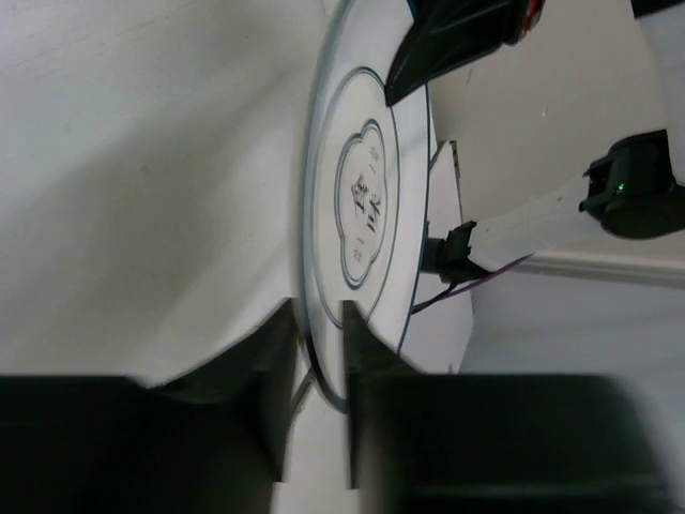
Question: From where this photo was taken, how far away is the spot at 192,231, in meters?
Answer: 0.339 meters from the camera.

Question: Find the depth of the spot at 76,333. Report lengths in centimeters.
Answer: Roughly 26.8 centimeters.

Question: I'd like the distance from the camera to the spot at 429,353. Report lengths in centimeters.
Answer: That's 90.1 centimeters.

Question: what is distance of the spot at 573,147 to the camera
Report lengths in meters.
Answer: It's about 0.780 meters away.

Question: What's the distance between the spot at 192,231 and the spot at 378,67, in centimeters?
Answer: It's about 21.4 centimeters.

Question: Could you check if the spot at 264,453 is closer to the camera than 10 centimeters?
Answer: Yes.

